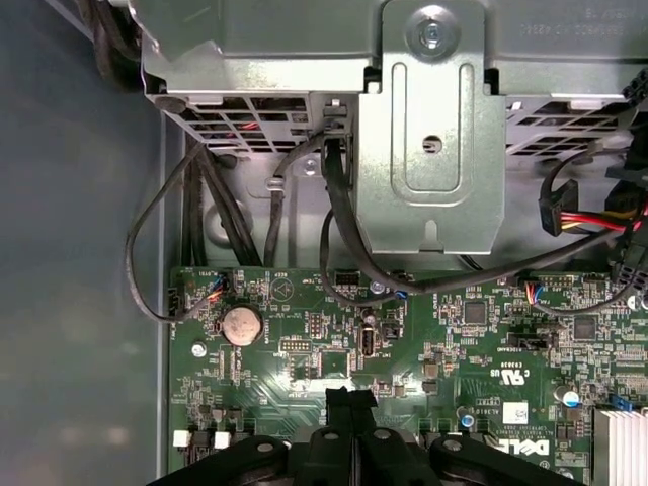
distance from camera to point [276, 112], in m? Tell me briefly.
Along the camera's viewing axis, point [276, 112] is 0.154 m out.

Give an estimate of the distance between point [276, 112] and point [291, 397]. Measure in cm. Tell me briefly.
Point [276, 112] and point [291, 397] are 14.4 cm apart.

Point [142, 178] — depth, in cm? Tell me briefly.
Point [142, 178] has a depth from the camera of 18.5 cm.

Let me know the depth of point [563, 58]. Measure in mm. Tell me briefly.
In this image, the depth of point [563, 58] is roughly 131 mm.

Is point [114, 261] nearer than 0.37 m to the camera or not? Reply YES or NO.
YES

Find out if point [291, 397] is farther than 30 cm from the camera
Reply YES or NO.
NO

